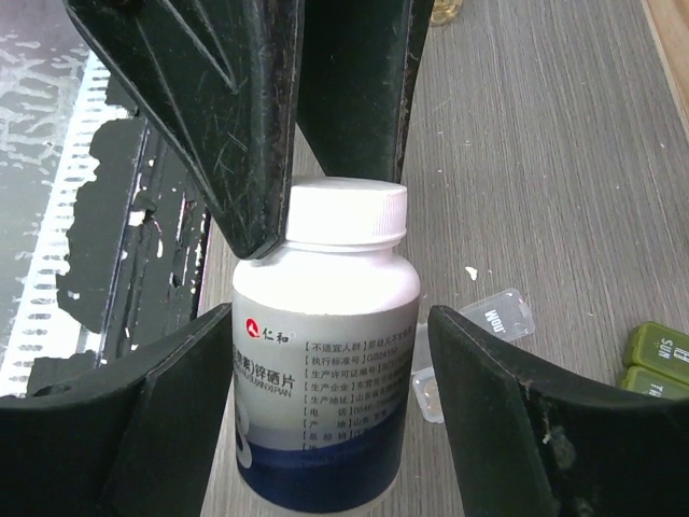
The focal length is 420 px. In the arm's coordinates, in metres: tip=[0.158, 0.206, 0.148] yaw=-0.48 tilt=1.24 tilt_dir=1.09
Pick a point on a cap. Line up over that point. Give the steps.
Cap: pixel (334, 210)
Spot straight below the gripper: (332, 313)
Offset right in the image ≈ 0.001 m
Offset up in the image ≈ 0.006 m
Image right, in the arm's axes = (cos(yaw), sin(yaw)) = (cos(-0.48), sin(-0.48)) = (0.887, -0.462)
Image up, in the arm's axes = (-sin(yaw), cos(yaw)) = (0.462, 0.887)
Move = offset right × image right + offset up × image up = 0.001 × (0.887, -0.462) + 0.006 × (0.462, 0.887) = (0.004, 0.005) m
Goal = tip + move = (0.158, 0.206) + (0.004, 0.005) = (0.162, 0.211) m
Length of the move = √(0.004² + 0.005²) = 0.006 m
Lined up already (within 0.02 m)? 0.006 < 0.02, so yes
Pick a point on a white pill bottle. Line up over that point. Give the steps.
White pill bottle: pixel (326, 307)
Spot straight below the gripper: (332, 313)
Offset right in the image ≈ 0.000 m
Offset up in the image ≈ -0.013 m
Image right, in the arm's axes = (cos(yaw), sin(yaw)) = (cos(-0.48), sin(-0.48)) = (0.887, -0.462)
Image up, in the arm's axes = (-sin(yaw), cos(yaw)) = (0.462, 0.887)
Move = offset right × image right + offset up × image up = 0.000 × (0.887, -0.462) + (-0.013) × (0.462, 0.887) = (-0.006, -0.012) m
Goal = tip + move = (0.158, 0.206) + (-0.006, -0.012) = (0.152, 0.194) m
Length of the move = √((-0.006)² + (-0.012)²) = 0.013 m
Lined up already (within 0.02 m)? 0.013 < 0.02, so yes
